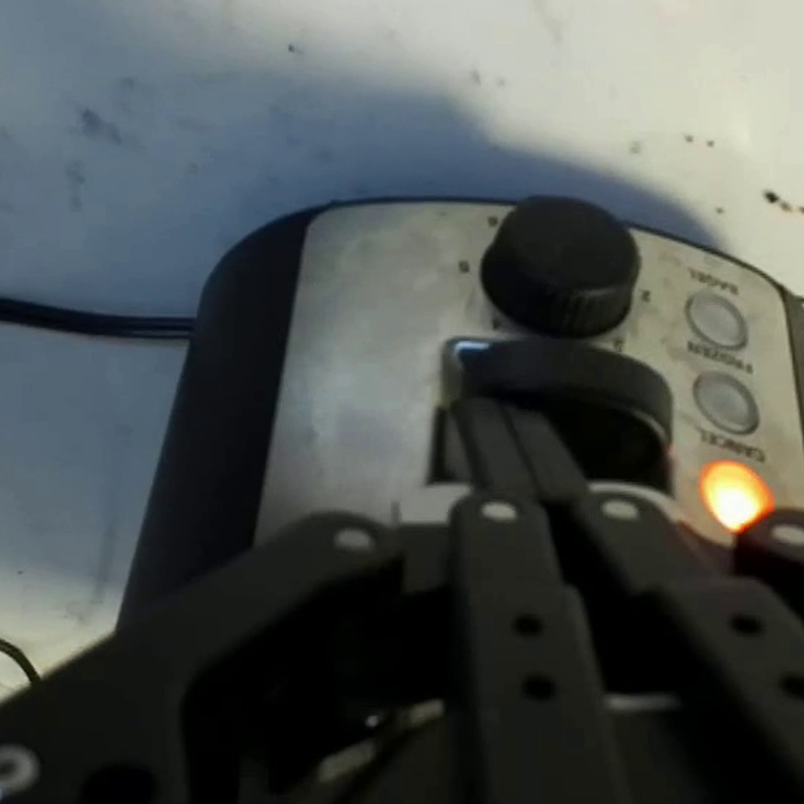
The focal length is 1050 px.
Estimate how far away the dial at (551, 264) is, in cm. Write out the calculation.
Actual span ~ 2.8 cm
Opposite edges: (487, 247), (635, 287)
Span in the image = sqrt((635 - 487)**2 + (287 - 247)**2) = 153 px
Depth = focal length * actual span / span in the image = 1050 * 2.8 / 153 = 19.2 cm
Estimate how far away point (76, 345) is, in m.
0.29
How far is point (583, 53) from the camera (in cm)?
20.1
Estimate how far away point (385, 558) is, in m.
0.12
